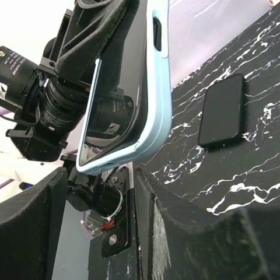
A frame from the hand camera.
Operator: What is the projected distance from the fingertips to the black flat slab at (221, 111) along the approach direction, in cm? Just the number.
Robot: 24.0
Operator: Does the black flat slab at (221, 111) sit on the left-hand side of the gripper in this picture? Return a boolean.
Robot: false
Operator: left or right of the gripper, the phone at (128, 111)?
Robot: right
